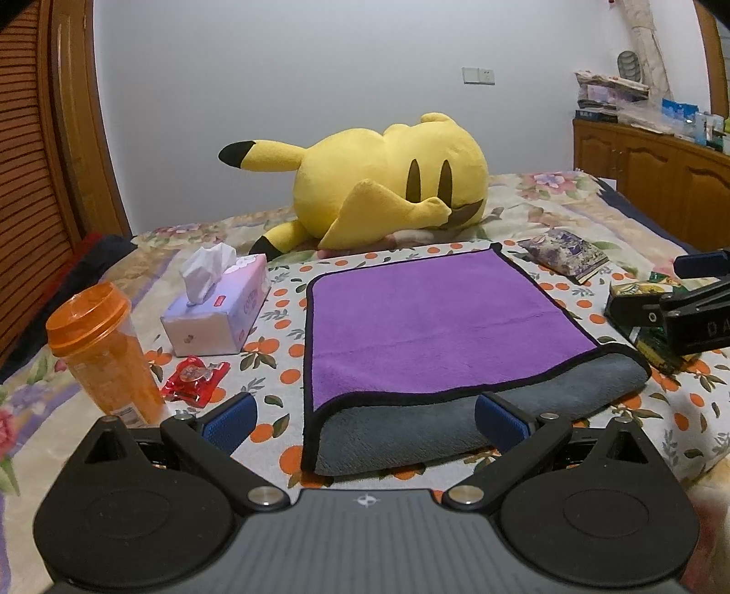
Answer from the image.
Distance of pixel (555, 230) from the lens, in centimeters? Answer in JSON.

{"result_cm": 48.0}

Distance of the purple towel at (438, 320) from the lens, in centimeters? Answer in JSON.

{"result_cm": 36.3}

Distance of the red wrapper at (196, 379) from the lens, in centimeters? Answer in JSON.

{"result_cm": 29.9}

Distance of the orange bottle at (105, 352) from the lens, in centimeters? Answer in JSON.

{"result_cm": 19.8}

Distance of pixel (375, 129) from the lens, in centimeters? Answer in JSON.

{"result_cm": 146.5}

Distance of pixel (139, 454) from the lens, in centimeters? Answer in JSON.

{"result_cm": 6.6}

